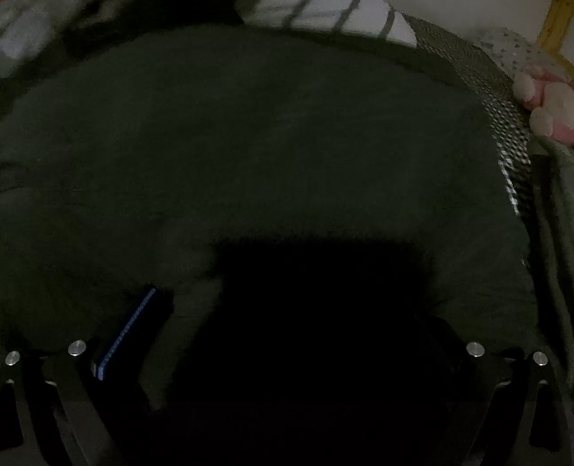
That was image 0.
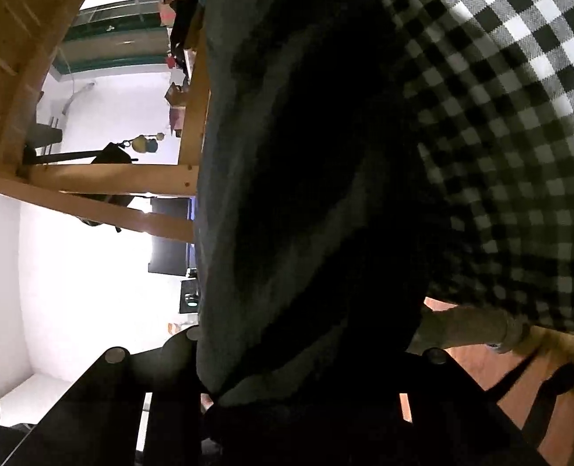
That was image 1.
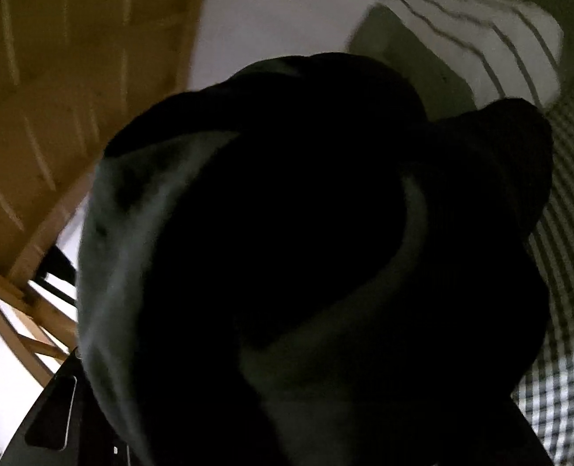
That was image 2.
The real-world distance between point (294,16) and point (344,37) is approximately 0.192 metres.
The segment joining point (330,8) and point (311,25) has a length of 0.102 metres.
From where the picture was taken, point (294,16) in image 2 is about 0.752 metres away.
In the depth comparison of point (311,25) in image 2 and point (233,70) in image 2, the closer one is point (311,25) in image 2.
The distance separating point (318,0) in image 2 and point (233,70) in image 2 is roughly 0.493 metres.
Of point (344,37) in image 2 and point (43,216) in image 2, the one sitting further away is point (344,37) in image 2.
